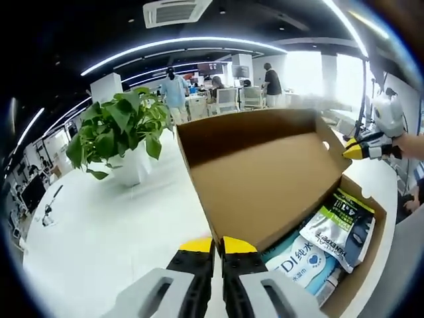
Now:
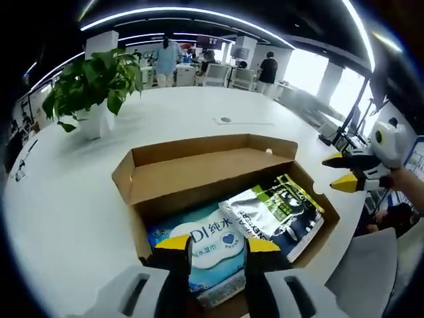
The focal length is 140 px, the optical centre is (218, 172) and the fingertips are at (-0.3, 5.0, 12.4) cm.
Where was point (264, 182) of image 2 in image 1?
[328, 202]
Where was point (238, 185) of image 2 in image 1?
[310, 211]
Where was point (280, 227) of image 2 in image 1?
[349, 236]
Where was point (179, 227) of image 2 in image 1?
[269, 262]
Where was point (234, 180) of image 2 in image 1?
[308, 209]
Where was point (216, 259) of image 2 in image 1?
[308, 279]
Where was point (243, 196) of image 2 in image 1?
[315, 219]
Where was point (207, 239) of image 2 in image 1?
[297, 265]
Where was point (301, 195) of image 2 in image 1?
[355, 204]
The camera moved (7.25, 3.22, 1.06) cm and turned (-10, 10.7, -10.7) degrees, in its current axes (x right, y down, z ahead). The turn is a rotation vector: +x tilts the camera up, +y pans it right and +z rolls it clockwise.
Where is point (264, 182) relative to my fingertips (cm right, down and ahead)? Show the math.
Match in image 1: (328, 202)
Lens distortion: too large to triangulate
Depth ≈ 23.7 cm
Right of the camera ≈ 8.0 cm
Down from the camera ≈ 1.7 cm
Offset = (right, down, depth) - fingertips = (8.0, 1.7, 23.7) - (-0.3, 5.0, 12.4) = (8.3, -3.3, 11.3) cm
Would closing now pinch that exact spot? no
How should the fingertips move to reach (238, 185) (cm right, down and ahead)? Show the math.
Match in image 1: (310, 211)
Lens distortion: too large to triangulate
Depth ≈ 21.0 cm
Right of the camera ≈ 2.9 cm
Down from the camera ≈ 1.8 cm
Offset = (right, down, depth) - fingertips = (2.9, 1.8, 21.0) - (-0.3, 5.0, 12.4) = (3.2, -3.2, 8.6) cm
Would closing now pinch that exact spot? no
